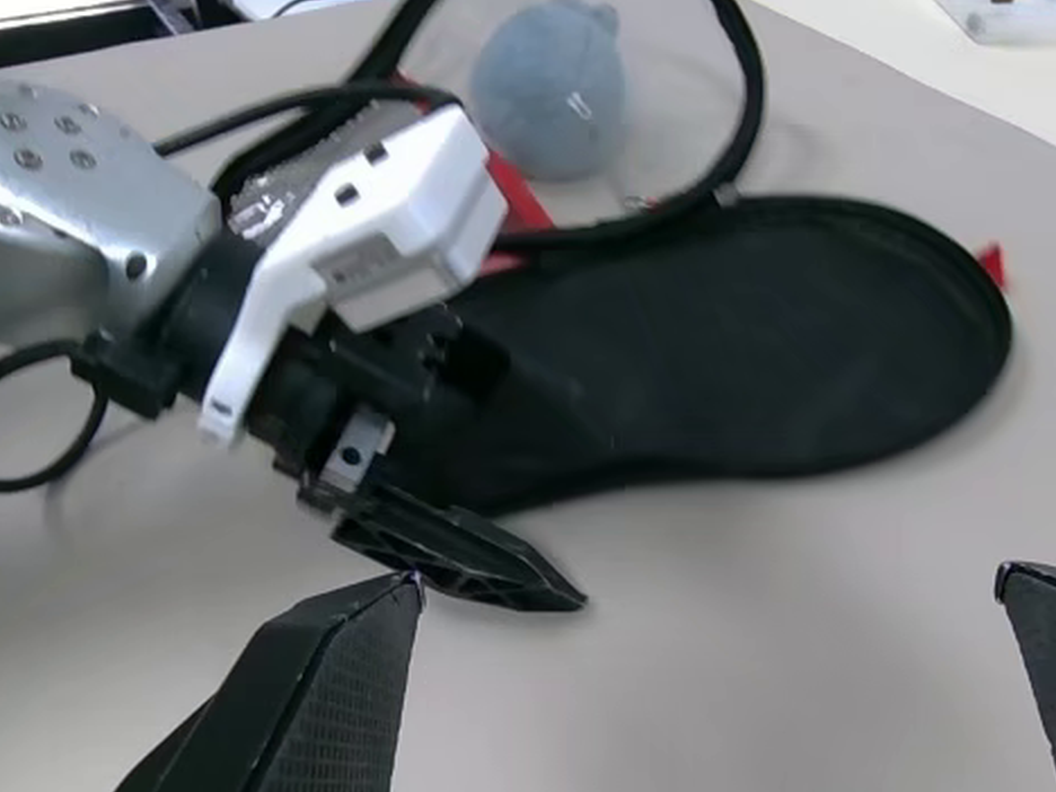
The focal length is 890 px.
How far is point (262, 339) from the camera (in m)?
0.227
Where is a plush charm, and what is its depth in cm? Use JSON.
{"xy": [547, 86], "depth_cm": 42.9}
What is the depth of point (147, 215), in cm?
23.4
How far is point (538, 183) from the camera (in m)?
0.435
